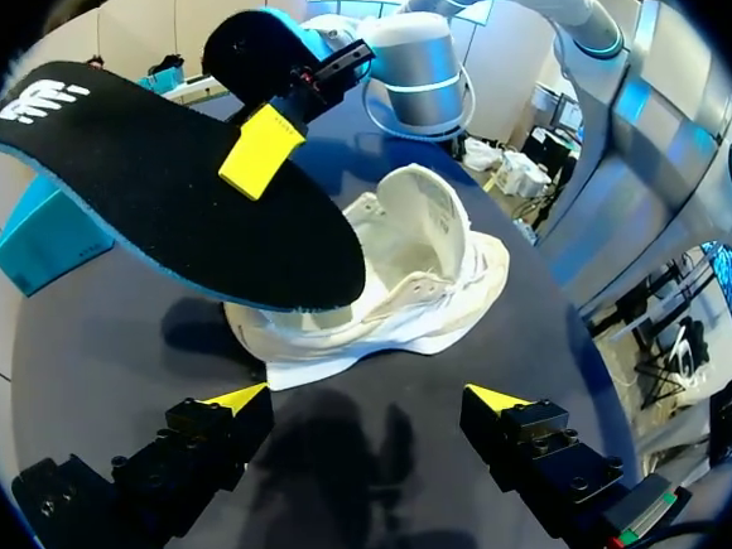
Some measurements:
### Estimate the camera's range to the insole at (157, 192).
Roughly 6.4 cm.

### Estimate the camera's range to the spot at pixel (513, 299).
Roughly 30.8 cm.

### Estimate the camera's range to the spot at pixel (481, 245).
Roughly 24.0 cm.

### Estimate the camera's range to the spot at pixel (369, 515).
Roughly 15.5 cm.

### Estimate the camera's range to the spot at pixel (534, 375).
Roughly 24.8 cm.

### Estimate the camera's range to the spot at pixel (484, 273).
Roughly 23.7 cm.

